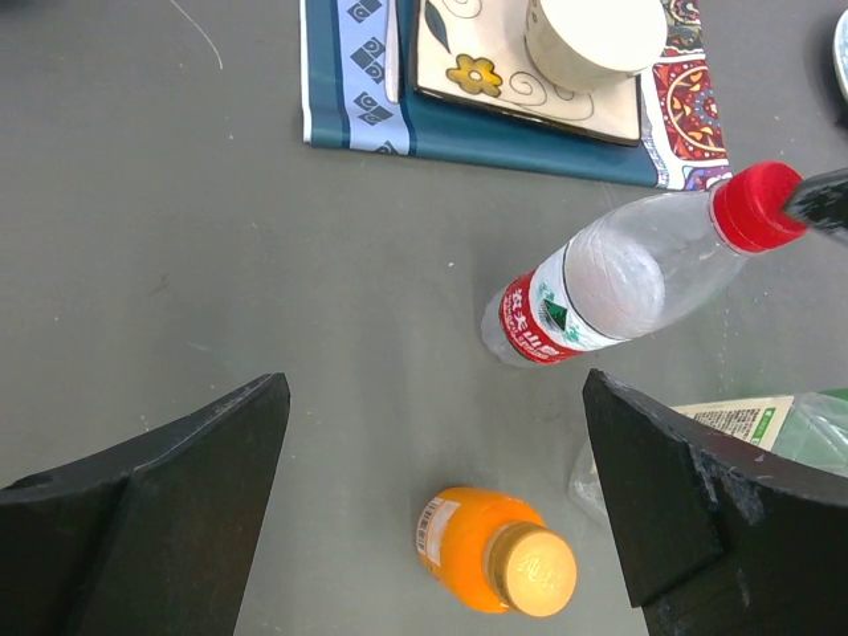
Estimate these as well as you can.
- the red cap at pixel (749, 215) distance (gripper tips): 13.1cm
- forward reach from the fingertips to the large bottle at pixel (652, 259): 8.6cm
- gap fingertips the orange bottle at pixel (490, 549): 14.3cm
